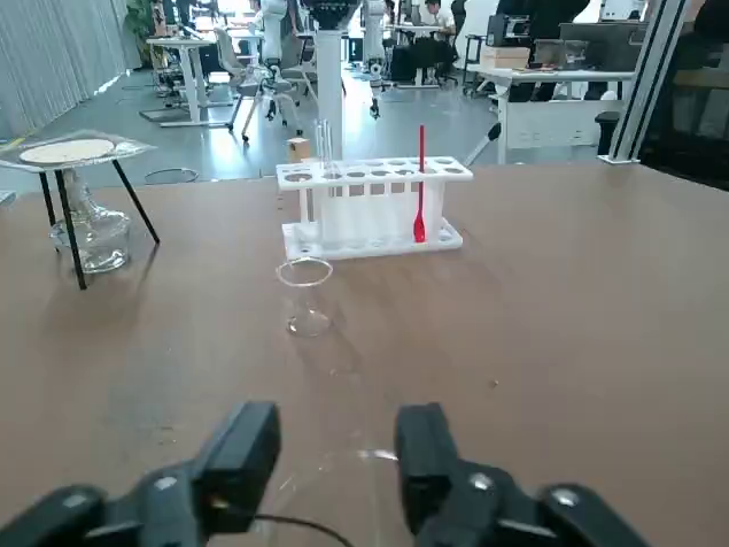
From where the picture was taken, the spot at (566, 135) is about 261.8 cm away.
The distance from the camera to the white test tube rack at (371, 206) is 52.3 cm.
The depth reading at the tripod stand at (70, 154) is 44.4 cm.
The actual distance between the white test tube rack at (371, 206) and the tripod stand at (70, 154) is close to 31.5 cm.
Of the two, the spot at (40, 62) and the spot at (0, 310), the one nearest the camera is the spot at (0, 310).
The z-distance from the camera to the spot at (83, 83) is 533.4 cm.
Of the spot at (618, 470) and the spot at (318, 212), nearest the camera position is the spot at (618, 470).
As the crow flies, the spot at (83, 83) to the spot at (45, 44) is 88.4 cm.
